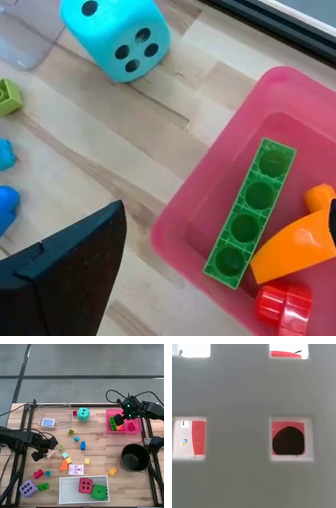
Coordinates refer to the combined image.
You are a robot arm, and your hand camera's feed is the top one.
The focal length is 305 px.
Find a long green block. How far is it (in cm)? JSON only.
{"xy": [250, 214], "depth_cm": 25.6}
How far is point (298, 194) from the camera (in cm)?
29.2
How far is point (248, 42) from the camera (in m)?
0.335
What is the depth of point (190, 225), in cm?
30.1
